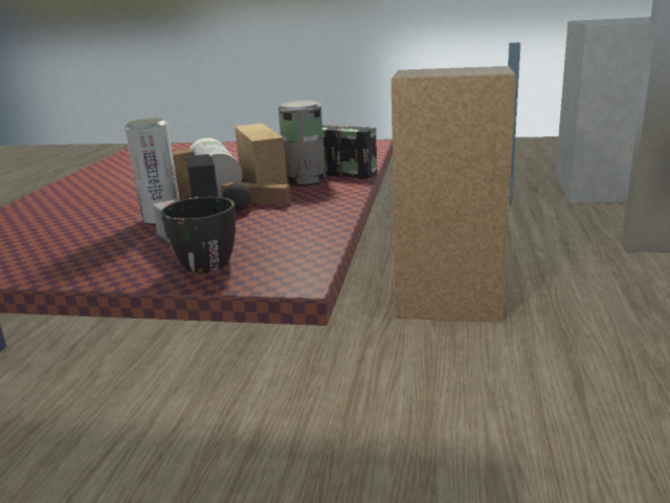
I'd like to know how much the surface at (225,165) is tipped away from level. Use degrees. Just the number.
90
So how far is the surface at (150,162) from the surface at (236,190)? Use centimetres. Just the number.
11.7
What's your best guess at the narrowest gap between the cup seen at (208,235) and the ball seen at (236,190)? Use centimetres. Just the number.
13.1
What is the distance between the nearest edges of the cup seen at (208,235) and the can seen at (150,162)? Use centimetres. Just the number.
12.1
